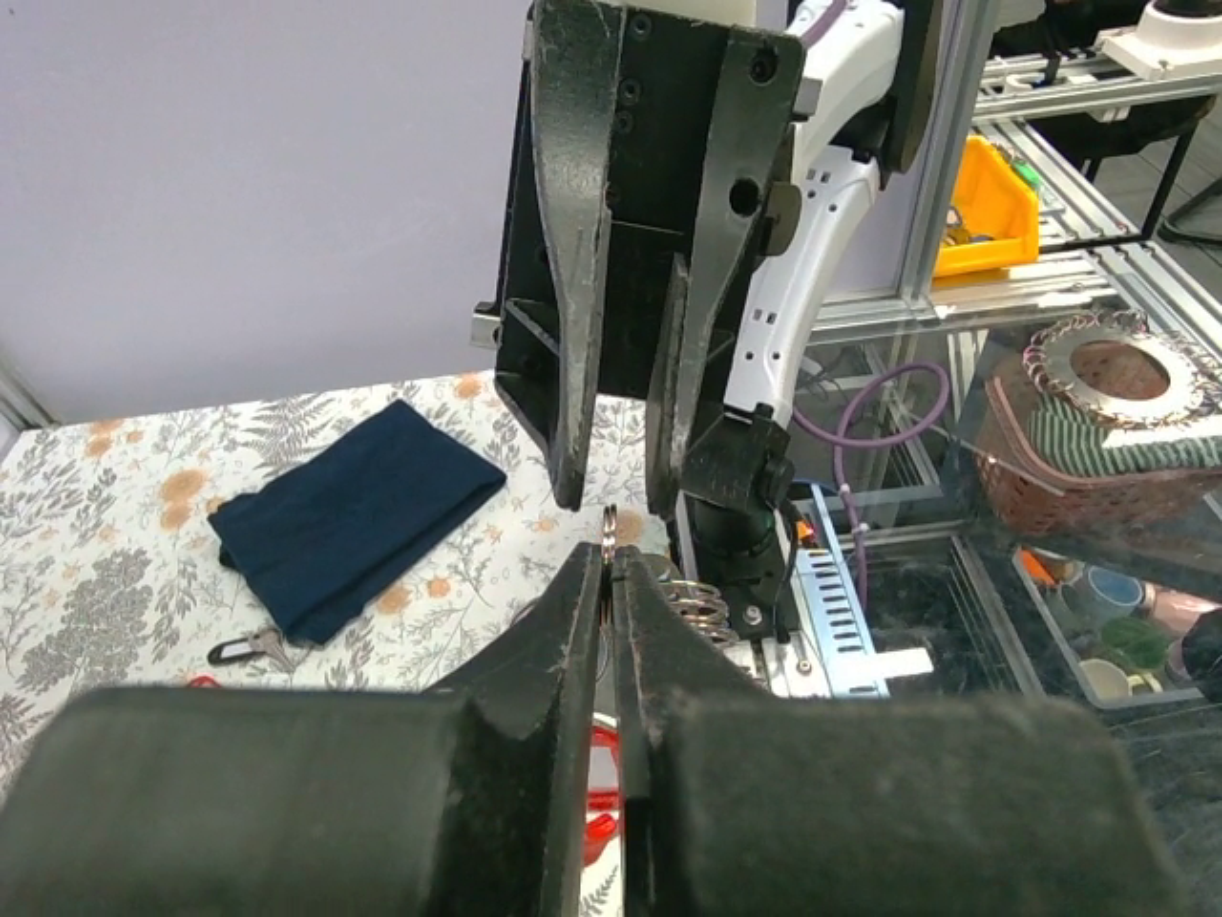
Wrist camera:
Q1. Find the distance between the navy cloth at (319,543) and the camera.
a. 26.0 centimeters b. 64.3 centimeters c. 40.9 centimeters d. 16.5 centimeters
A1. b.

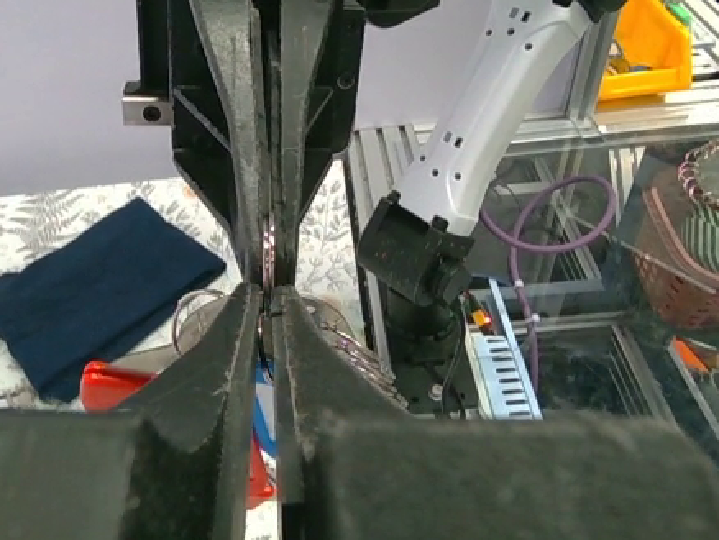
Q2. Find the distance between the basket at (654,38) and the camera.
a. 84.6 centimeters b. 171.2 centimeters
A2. a.

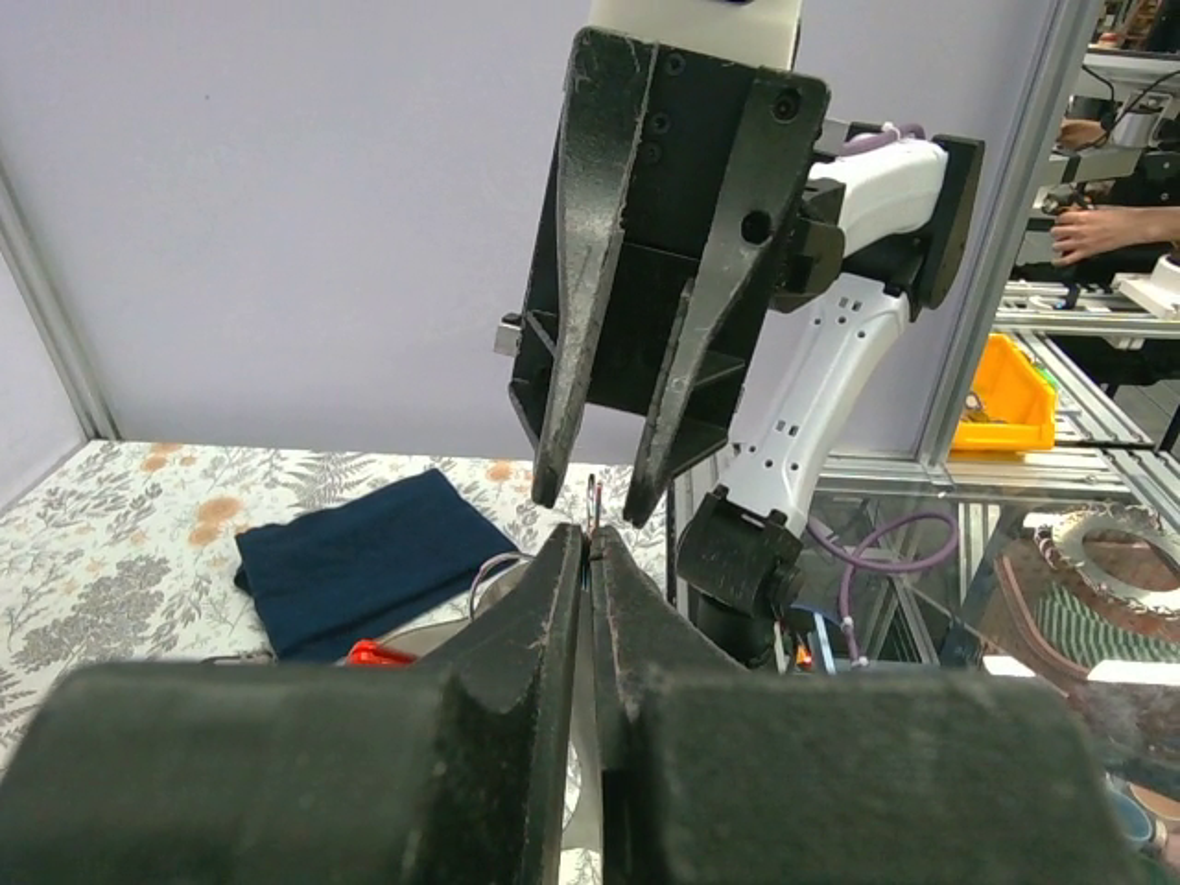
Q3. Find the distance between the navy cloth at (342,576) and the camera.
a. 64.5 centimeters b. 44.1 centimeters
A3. a.

